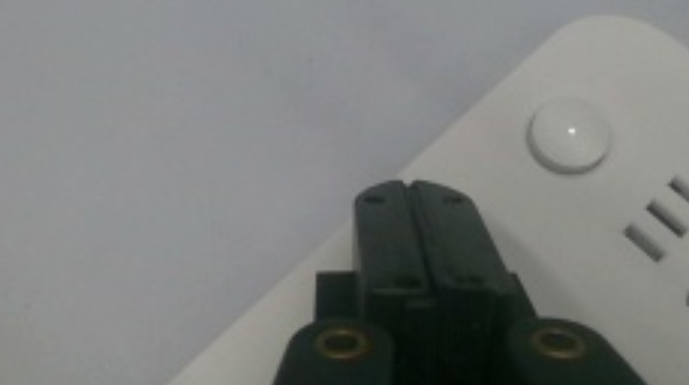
**Which way would a fan aimed from the white power strip at the round button @ (x=570, y=130) push the air, left or right as seen by the camera?
(a) left (b) right**
a

**After rotating the image 360 degrees, does the white power strip appear to the left of the round button @ (x=570, y=130)?
(a) no (b) yes**
a

